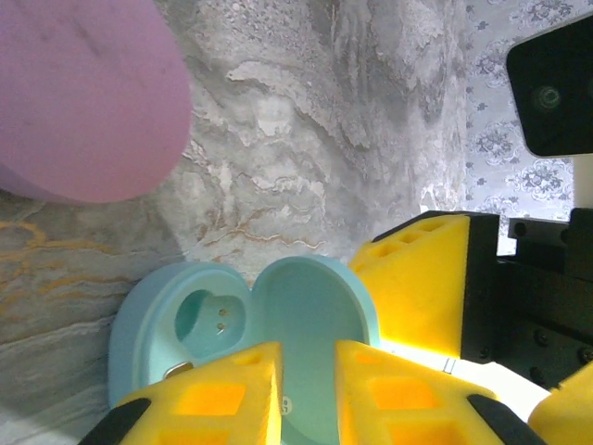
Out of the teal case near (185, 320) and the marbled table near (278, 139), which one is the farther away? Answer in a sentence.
The farther one is the marbled table.

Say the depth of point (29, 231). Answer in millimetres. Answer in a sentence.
The camera is 73 mm from point (29, 231).

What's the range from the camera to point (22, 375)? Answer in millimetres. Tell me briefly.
Around 73 mm.

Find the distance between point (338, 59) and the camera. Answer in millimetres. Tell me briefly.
Approximately 182 mm.

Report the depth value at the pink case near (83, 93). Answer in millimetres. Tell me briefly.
Depth: 56 mm.

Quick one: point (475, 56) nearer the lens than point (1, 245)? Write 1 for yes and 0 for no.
0

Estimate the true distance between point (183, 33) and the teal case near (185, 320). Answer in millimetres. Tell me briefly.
Best guess: 80 mm.

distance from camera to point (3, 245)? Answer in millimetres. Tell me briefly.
About 70 mm from the camera.

